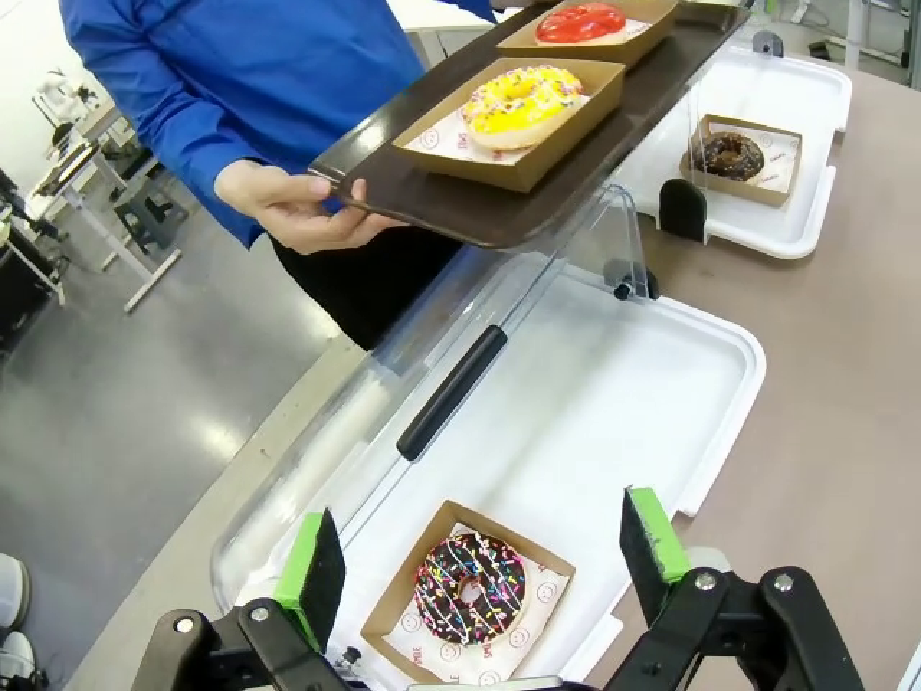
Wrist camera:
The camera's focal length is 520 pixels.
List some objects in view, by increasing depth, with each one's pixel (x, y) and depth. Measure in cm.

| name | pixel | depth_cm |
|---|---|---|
| clear plastic lid | [347, 461] | 30.9 |
| chocolate sprinkle donut | [469, 590] | 37.8 |
| red frosted donut | [579, 23] | 40.3 |
| brown cardboard box | [390, 606] | 40.8 |
| white plastic tray | [595, 395] | 47.5 |
| brown cardboard box | [741, 189] | 52.2 |
| chocolate sprinkle donut | [731, 156] | 54.6 |
| white plastic tray | [810, 100] | 58.5 |
| gray stool | [148, 213] | 283.2 |

